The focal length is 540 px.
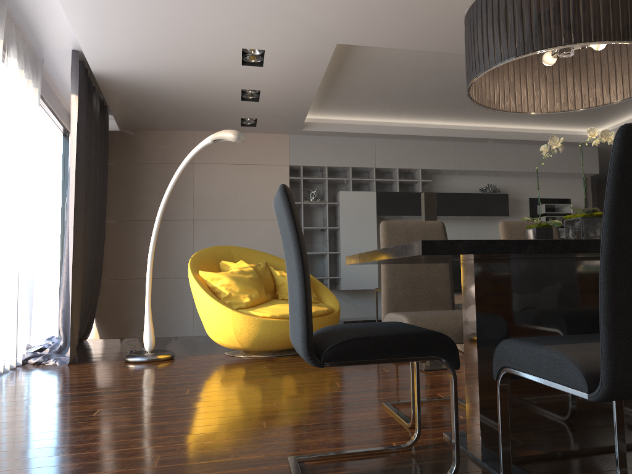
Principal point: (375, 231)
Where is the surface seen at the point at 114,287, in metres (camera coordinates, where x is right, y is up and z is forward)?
(-3.10, -0.66, 6.44)

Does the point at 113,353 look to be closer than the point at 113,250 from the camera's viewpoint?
Yes

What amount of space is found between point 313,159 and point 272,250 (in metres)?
1.28

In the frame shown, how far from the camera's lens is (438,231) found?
2960mm

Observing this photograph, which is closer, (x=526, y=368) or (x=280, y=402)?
(x=526, y=368)

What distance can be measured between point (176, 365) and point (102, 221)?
2.68m

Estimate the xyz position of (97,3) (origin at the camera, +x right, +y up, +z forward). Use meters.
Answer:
(-1.83, 1.50, 3.58)

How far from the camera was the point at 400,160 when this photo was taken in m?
7.29

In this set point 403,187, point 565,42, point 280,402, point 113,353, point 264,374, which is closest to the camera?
point 565,42

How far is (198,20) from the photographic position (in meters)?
3.85

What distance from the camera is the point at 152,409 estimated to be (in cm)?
284

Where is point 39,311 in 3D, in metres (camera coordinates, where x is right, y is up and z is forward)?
(-3.32, -0.80, 5.37)

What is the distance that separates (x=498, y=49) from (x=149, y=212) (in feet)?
18.4

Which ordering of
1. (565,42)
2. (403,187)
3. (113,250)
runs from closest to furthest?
1. (565,42)
2. (113,250)
3. (403,187)

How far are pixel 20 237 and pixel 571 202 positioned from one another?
7.07 m

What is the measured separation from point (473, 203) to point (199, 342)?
13.0ft

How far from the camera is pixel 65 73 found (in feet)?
17.2

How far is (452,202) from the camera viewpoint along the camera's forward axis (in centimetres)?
742

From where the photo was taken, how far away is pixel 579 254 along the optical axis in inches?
66.3

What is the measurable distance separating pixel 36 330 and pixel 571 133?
7061mm

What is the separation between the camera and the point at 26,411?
9.34 ft

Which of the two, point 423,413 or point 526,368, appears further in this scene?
point 423,413

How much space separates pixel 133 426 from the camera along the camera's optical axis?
2.52m
